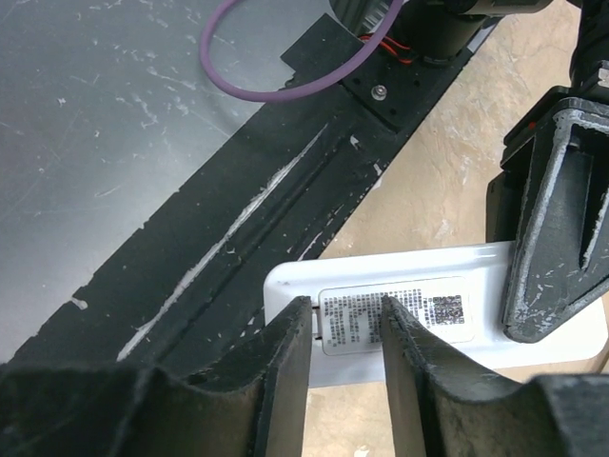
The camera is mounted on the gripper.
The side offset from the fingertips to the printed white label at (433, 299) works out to 3.1 cm to the right.
